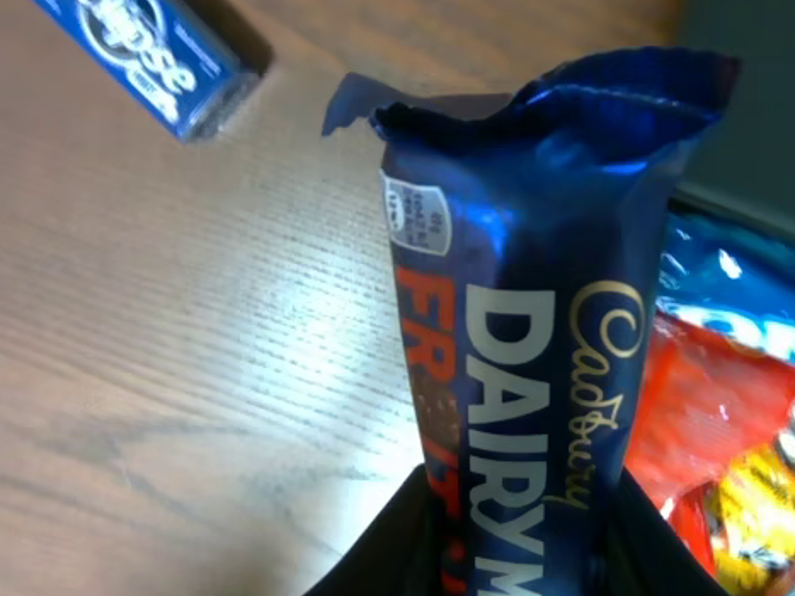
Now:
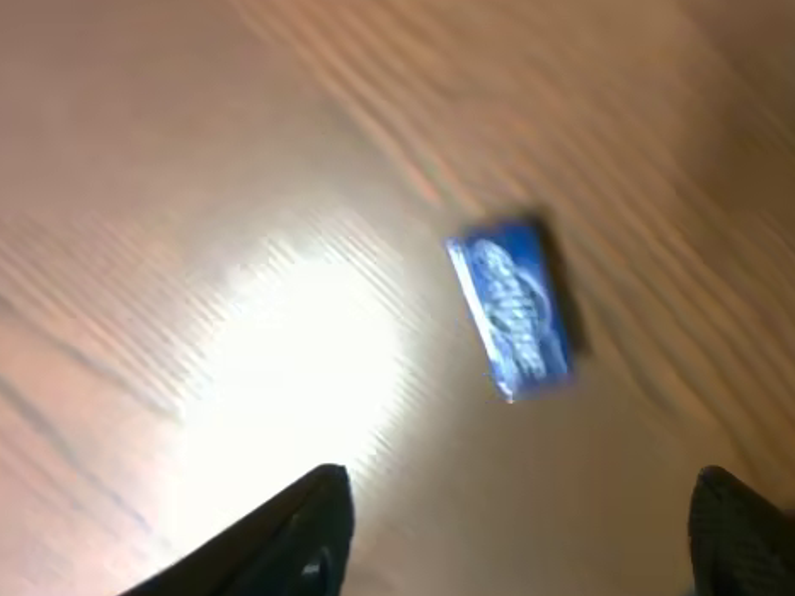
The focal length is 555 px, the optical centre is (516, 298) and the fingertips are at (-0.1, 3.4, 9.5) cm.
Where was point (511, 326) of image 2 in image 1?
[139, 49]
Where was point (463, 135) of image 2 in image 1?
out of view
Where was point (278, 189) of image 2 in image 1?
out of view
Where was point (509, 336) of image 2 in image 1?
[143, 61]
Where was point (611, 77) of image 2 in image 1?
out of view
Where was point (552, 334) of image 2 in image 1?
[176, 32]
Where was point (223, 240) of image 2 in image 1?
out of view
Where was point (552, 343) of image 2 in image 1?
[185, 43]
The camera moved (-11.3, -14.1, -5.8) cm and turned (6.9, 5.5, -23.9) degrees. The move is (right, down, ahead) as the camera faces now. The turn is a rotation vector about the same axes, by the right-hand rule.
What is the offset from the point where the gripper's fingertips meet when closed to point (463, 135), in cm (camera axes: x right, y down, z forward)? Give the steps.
Match in image 1: out of view, so can't triangulate
Estimated depth ≈ 26.5 cm
Right of the camera = (x − centre x) × depth ÷ focal length = (463 − 516) × 26.5 ÷ 555 = -2.5 cm
Down from the camera = (y − centre y) × depth ÷ focal length = (135 − 298) × 26.5 ÷ 555 = -7.8 cm
Offset = (right, down, depth) − fingertips = (-2.5, -7.8, 26.5) − (-0.1, 3.4, 9.5) = (-2.4, -11.2, 17.0) cm
Between the fingers? no
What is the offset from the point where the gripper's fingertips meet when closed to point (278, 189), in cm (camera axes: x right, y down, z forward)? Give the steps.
Match in image 1: out of view, so can't triangulate
Estimated depth ≈ 27.4 cm
Right of the camera ≈ -11.9 cm
Down from the camera ≈ -5.4 cm
Offset = (right, down, depth) − fingertips = (-11.9, -5.4, 27.4) − (-0.1, 3.4, 9.5) = (-11.8, -8.8, 17.9) cm
Between the fingers? no
